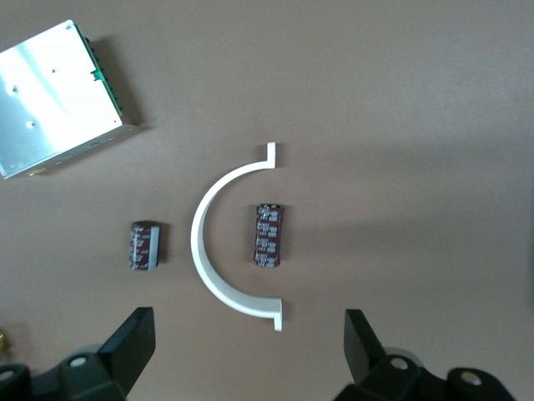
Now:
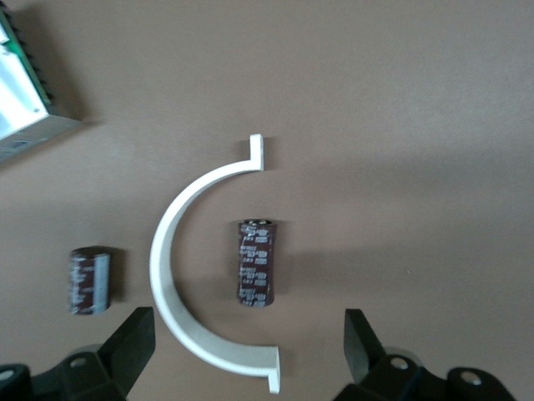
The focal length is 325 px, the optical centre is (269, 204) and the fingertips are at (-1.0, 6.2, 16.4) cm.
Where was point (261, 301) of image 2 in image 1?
[271, 263]
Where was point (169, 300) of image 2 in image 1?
[203, 261]
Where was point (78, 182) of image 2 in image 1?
[134, 172]
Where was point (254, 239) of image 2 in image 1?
[267, 218]
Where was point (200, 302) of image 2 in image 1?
[225, 263]
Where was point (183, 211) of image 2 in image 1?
[214, 198]
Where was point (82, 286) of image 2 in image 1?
[140, 249]
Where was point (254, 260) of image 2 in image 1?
[267, 233]
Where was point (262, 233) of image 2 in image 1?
[274, 214]
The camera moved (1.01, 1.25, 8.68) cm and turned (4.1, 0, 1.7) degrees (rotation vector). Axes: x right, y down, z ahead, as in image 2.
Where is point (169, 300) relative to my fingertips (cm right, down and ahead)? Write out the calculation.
Match in image 1: (203, 261)
Lens distortion: small
Corrected for the turn = (203, 261) rotated by (-4.1, 0, -1.7) degrees = (204, 287)
Disparity in x = 204 - 169 = 35 px
Pixels from centre = 204 - 269 = -65 px
Depth = (focal length * move right - pixels from centre * move ahead) / disparity = (325 * 1.01 - (-65) * 8.68) / 35 = (328.25 - (-564.2)) / 35 = 892.45 / 35 = 25.5 cm
Right of the camera = (x - centre x) * depth / focal length = (169 - 269) * 25.5 / 325 = -7.8 cm
Down from the camera = (y - centre y) * depth / focal length = (300 - 204) * 25.5 / 325 = 7.5 cm
From the fingertips = (right, down, depth) - fingertips = (-7.8, 7.5, 25.5) - (-1.0, 6.2, 16.4) = (-6.8, 1.3, 9.1) cm
Is that point where the fingertips would close? no
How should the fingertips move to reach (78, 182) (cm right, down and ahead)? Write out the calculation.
Match in image 1: (134, 172)
Lens distortion: small
Corrected for the turn = (134, 172) rotated by (-4.1, 0, -1.7) degrees = (134, 199)
Disparity in x = 134 - 78 = 56 px
Pixels from centre = 134 - 269 = -135 px
Depth = (focal length * move right - pixels from centre * move ahead) / disparity = (325 * 1.01 - (-135) * 8.68) / 56 = (328.25 - (-1171.8)) / 56 = 1500.05 / 56 = 26.8 cm
Right of the camera ≈ -16.0 cm
Down from the camera ≈ -1.8 cm
From the fingertips = (right, down, depth) - fingertips = (-16.0, -1.8, 26.8) - (-1.0, 6.2, 16.4) = (-15.0, -8.0, 10.4) cm
Is that point where the fingertips would close? no
